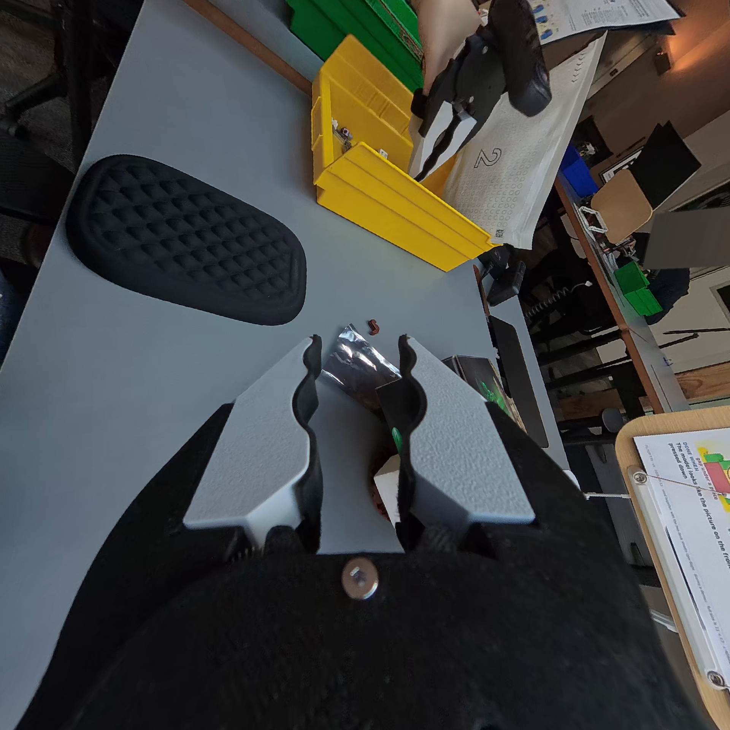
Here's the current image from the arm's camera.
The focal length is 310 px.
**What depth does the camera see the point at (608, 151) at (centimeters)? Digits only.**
254.6

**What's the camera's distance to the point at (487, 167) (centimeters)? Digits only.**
47.3

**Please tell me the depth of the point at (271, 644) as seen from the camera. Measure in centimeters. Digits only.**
4.3

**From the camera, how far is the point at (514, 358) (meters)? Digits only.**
0.611

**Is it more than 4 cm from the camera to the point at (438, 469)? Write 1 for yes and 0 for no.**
1

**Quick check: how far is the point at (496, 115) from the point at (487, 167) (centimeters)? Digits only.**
9.0

